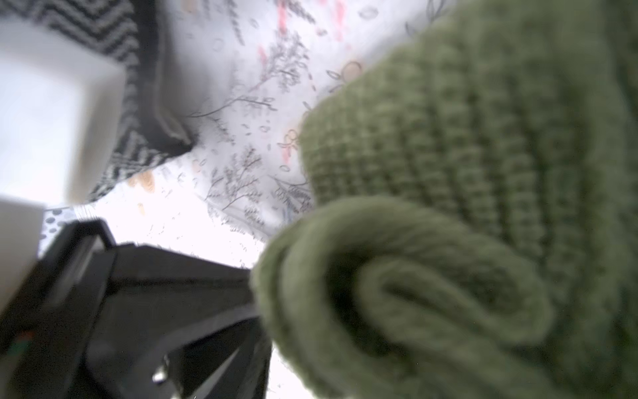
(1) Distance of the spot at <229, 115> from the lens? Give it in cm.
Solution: 13.8 cm, roughly.
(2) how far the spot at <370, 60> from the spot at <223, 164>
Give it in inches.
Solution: approx 4.4 in
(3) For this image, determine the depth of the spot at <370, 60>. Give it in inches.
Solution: Close to 3.5 in.
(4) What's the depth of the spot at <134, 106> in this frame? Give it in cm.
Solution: The depth is 13.5 cm.
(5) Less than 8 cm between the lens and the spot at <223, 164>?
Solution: no
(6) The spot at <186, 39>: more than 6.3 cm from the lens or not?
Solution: yes
